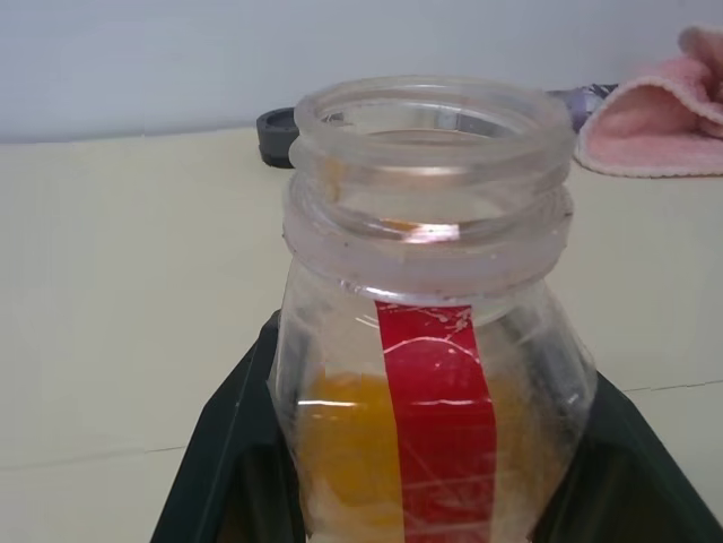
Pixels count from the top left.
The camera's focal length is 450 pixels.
Along the camera's viewing axis, point (654,78) is 15.6 inches out.
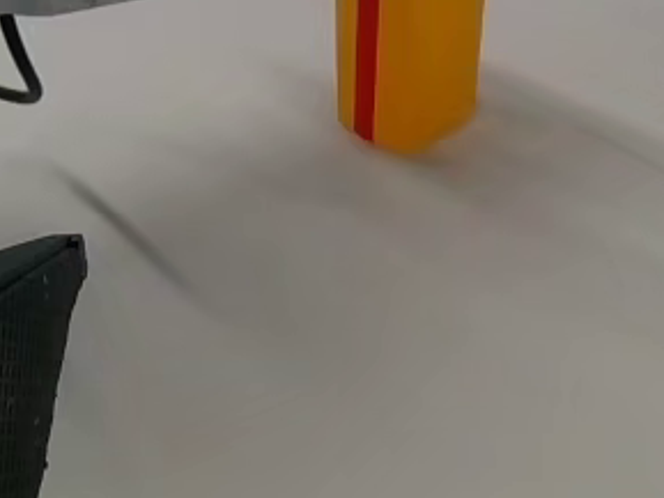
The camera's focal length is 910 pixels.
Along the camera's viewing axis, point (65,317) is 3.8 inches out.
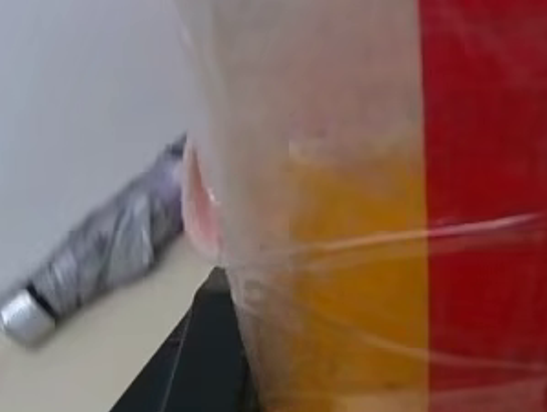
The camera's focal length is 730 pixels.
Along the camera's viewing axis, point (286,374) is 2.5 inches out.
